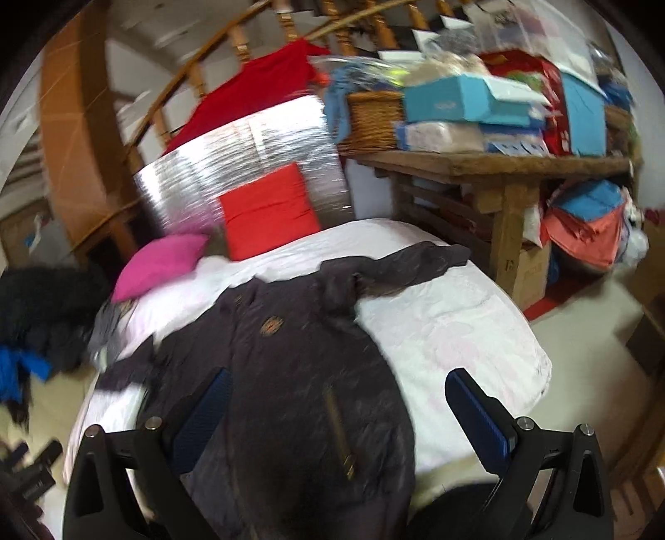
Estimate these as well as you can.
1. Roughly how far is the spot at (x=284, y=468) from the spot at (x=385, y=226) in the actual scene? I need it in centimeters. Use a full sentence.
Taking depth into account, the spot at (x=284, y=468) and the spot at (x=385, y=226) are 80.0 cm apart.
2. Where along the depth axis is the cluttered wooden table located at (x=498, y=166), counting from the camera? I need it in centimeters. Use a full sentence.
Relative to the camera, the cluttered wooden table located at (x=498, y=166) sits at a depth of 45.9 cm.
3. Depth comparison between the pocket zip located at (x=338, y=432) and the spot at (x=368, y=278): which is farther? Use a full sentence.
Ranking the pocket zip located at (x=338, y=432) and the spot at (x=368, y=278) by depth, the farther comes out as the spot at (x=368, y=278).
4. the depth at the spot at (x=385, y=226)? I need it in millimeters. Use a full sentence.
The spot at (x=385, y=226) sits 877 mm from the camera.
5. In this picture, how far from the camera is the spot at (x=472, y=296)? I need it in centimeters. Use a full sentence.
The spot at (x=472, y=296) lies at roughly 48.8 cm from the camera.
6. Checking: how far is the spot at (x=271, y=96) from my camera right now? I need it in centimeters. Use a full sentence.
The z-distance from the camera to the spot at (x=271, y=96) is 88.4 cm.
